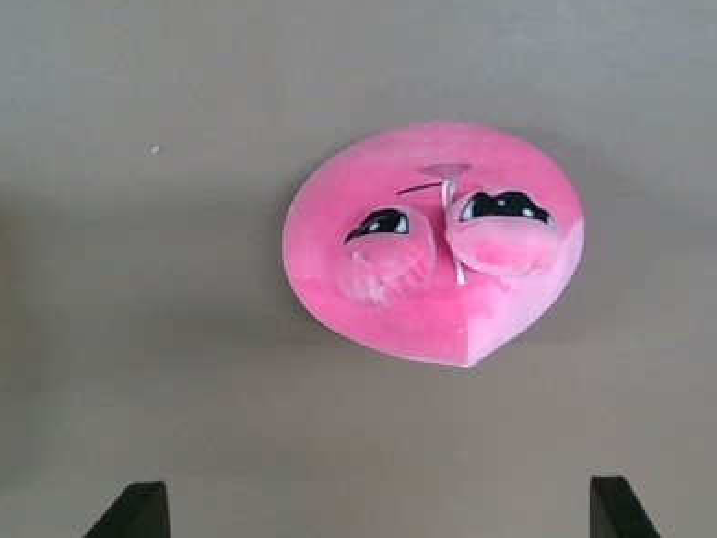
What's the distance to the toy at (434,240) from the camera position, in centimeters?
The depth is 35.2 centimeters.
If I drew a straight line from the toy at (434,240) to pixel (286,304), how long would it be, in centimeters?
Just about 21.8 centimeters.
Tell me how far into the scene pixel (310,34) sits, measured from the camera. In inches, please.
The depth is 19.5 inches.
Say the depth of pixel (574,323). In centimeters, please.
Roughly 52.0 centimeters from the viewpoint.
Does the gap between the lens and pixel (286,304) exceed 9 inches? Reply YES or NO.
YES
